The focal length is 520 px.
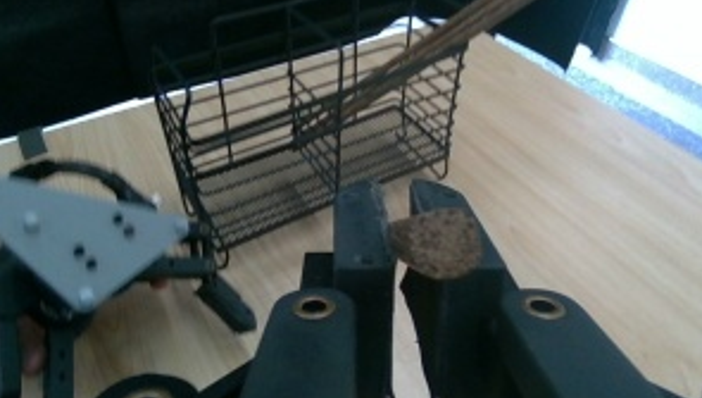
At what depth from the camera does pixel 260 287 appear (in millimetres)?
364

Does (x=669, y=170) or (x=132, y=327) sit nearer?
(x=132, y=327)

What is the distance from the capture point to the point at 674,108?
1618 mm

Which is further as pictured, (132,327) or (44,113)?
(44,113)

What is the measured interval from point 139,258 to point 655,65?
1.925 metres

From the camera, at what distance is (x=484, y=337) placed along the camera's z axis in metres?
0.079

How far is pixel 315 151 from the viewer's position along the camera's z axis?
1.537 ft

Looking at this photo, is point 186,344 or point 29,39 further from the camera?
point 29,39

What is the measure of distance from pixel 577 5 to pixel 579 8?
1.0 centimetres

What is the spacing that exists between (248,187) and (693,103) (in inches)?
67.22

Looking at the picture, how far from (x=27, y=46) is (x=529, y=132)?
109.7 centimetres

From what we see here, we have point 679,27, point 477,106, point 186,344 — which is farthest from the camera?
point 679,27

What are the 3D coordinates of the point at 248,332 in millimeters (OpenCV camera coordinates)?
(-67, 87, 338)

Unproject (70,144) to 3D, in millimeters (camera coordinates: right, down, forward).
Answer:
(-265, -52, 485)

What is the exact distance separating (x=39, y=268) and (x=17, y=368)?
6.3 centimetres

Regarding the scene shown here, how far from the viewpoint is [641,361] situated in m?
0.323

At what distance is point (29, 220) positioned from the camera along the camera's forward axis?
20.1cm

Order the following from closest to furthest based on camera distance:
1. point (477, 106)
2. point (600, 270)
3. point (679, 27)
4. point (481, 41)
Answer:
point (600, 270) < point (477, 106) < point (481, 41) < point (679, 27)

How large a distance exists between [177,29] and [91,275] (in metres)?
1.183

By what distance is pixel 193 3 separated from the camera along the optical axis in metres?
1.244

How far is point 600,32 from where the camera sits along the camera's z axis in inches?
71.69

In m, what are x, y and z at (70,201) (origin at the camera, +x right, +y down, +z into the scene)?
(-0.118, 0.001, 0.217)

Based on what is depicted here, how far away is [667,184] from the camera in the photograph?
445 millimetres
